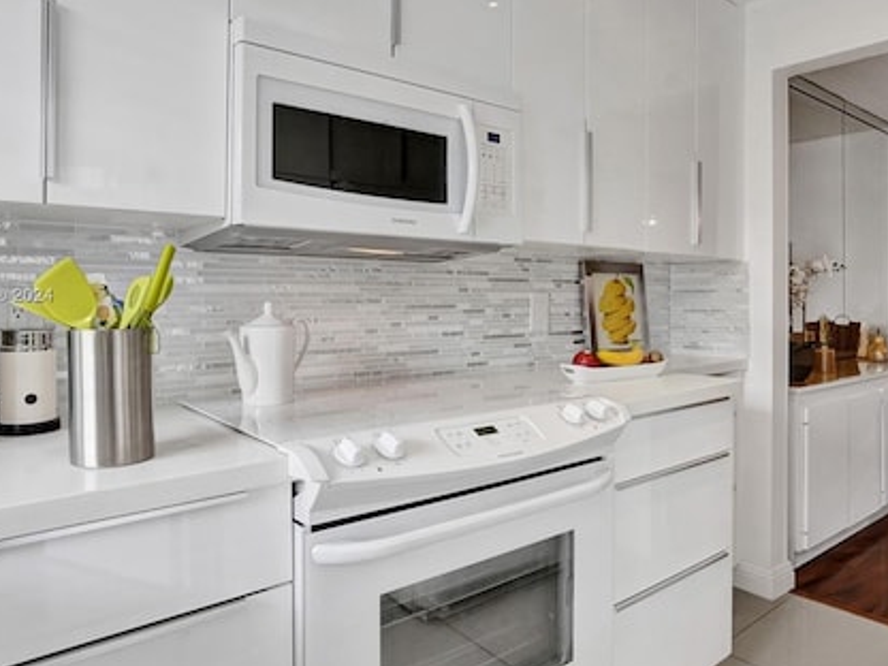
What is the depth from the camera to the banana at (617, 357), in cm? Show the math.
Edge pixels: (597, 358), (644, 356)
Physical size across the view: about 16.1 cm
Size in the image = sqrt((644 - 597)^2 + (358 - 356)^2) = 47 px
Focal length: about 660 px
Depth = focal length * physical size / size in the image = 660 * 16.1 / 47 = 226.1 cm
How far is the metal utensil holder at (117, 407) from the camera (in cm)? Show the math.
Edge pixels: (110, 328), (111, 468)
Physical size across the view: about 23.3 cm
Size in the image = sqrt((111 - 110)^2 + (468 - 328)^2) = 140 px
Depth = focal length * physical size / size in the image = 660 * 23.3 / 140 = 109.8 cm
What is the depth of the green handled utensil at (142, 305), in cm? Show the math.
Edge pixels: (167, 276), (128, 328)
Physical size across the view: about 11.4 cm
Size in the image = sqrt((167 - 128)^2 + (328 - 276)^2) = 65 px
Depth = focal length * physical size / size in the image = 660 * 11.4 / 65 = 115.8 cm
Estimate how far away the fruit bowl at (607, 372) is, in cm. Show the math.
Edge pixels: (563, 374), (665, 372)
Physical size across the view: about 33.0 cm
Size in the image = sqrt((665 - 563)^2 + (374 - 372)^2) = 102 px
Depth = focal length * physical size / size in the image = 660 * 33.0 / 102 = 213.5 cm
